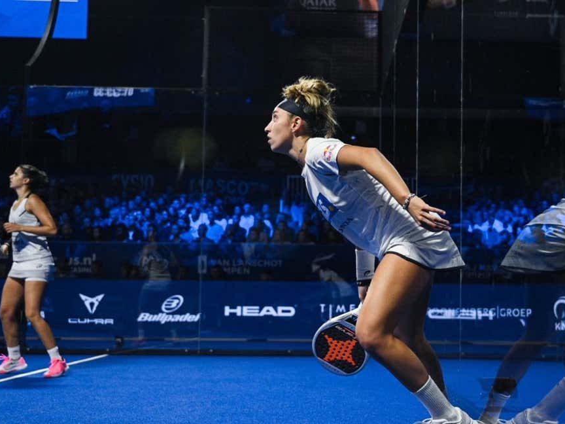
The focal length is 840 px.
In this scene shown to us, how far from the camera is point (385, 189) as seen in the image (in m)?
2.82

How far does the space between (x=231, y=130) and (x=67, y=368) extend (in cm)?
283

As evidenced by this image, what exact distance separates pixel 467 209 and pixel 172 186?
4.67 meters

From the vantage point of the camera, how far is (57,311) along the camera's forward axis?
7583 millimetres

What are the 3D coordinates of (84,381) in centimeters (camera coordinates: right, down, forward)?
(-126, 108, 539)

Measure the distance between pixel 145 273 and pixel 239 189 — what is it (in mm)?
1154

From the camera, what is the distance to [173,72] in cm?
777

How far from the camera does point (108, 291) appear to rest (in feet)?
25.0

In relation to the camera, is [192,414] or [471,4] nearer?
[471,4]

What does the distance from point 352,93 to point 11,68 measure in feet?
10.8

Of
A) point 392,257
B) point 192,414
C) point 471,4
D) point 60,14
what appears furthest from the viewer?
point 60,14

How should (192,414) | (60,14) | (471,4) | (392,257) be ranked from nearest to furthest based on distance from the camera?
(392,257), (471,4), (192,414), (60,14)

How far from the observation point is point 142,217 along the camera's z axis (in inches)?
310

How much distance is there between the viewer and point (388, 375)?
5931mm

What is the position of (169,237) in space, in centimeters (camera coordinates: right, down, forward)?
(-104, 24, 774)

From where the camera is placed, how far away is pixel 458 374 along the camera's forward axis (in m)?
3.64

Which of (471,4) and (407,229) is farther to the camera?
(471,4)

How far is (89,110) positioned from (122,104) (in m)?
0.31

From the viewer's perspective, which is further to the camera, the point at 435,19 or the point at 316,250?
the point at 316,250

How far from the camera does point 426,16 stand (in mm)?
4446

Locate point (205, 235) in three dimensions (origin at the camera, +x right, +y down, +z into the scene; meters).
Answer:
(-0.70, 0.21, 7.75)

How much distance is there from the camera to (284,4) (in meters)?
7.83

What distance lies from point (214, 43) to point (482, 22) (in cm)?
484
